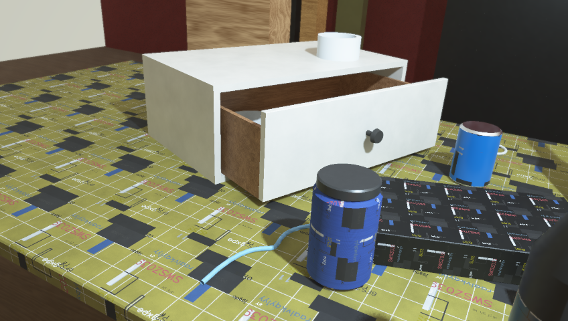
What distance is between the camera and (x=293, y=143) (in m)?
0.717

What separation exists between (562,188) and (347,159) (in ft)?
1.379

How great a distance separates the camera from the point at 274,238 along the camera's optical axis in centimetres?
65.3

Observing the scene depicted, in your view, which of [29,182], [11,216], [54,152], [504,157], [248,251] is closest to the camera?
[248,251]

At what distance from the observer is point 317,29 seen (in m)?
2.620

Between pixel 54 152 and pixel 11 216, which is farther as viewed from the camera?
pixel 54 152

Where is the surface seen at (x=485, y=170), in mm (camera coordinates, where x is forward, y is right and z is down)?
(821, 370, 18)

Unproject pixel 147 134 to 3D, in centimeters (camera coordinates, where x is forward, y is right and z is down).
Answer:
(101.1, -30.8, -5.8)

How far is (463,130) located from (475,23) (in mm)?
1821

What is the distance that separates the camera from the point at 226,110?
75.5cm

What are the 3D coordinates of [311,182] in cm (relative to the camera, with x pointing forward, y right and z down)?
(77.7, 4.7, 3.9)

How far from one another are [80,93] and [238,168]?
0.760 meters

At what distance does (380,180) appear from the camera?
524 mm

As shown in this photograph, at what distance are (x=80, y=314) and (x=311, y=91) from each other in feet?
3.061

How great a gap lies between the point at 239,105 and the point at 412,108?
0.372 m

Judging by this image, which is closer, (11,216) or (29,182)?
(11,216)

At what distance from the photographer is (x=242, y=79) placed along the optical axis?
778 millimetres

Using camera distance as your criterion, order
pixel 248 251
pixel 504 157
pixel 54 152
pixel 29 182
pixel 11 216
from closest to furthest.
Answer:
pixel 248 251 < pixel 11 216 < pixel 29 182 < pixel 54 152 < pixel 504 157

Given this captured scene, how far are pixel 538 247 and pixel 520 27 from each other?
2.325m

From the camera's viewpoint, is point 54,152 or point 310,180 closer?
point 310,180

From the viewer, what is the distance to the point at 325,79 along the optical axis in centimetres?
113.3

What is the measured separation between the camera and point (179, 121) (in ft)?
2.838

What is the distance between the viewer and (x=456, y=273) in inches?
23.20
